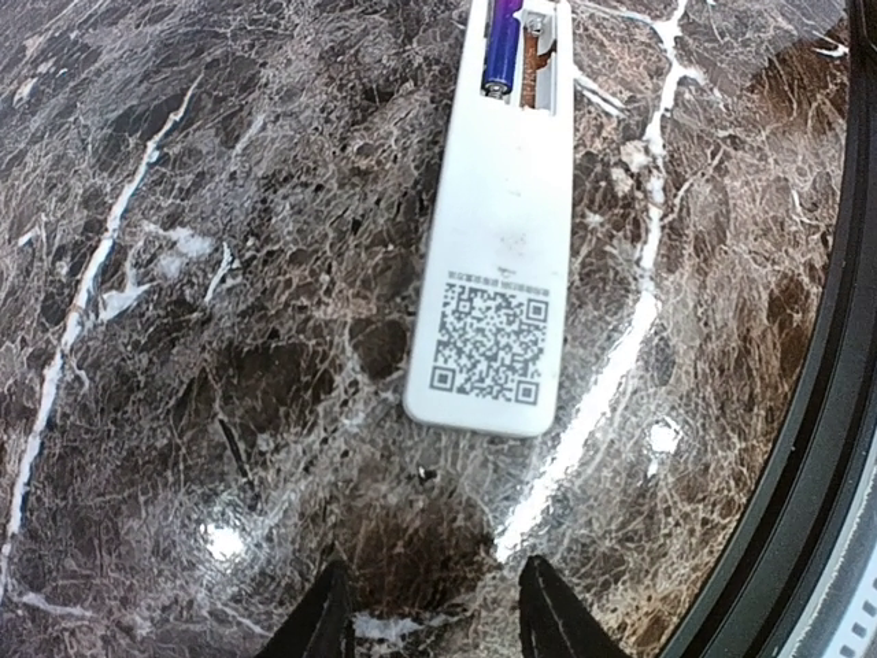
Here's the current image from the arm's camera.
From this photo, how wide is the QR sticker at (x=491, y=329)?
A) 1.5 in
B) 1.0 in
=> B
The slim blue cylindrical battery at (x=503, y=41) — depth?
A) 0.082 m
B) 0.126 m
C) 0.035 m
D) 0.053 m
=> B
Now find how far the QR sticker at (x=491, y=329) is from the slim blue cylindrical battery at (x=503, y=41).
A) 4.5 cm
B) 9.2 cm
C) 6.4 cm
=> B
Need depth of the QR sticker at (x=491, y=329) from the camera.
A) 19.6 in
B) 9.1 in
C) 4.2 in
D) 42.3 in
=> C
